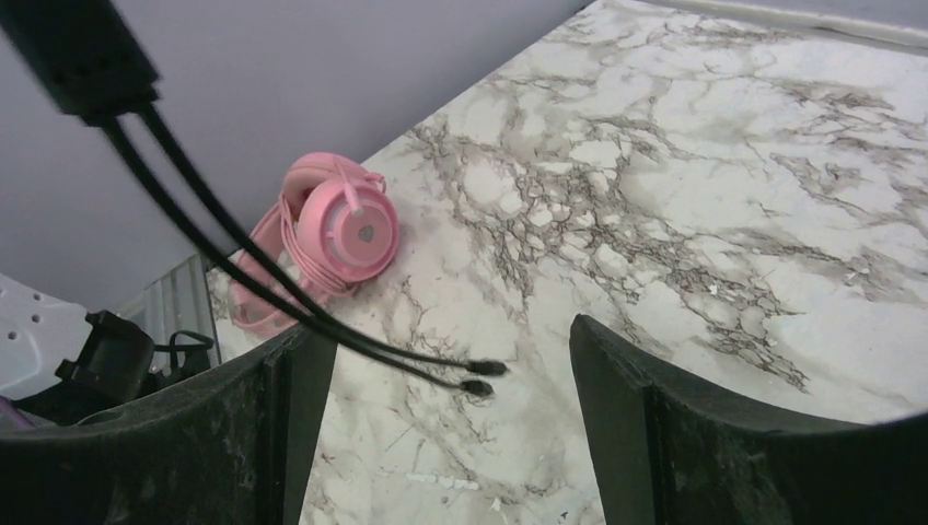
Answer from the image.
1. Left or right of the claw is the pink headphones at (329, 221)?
left
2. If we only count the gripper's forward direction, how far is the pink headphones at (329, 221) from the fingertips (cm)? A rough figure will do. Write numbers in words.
twenty-four centimetres
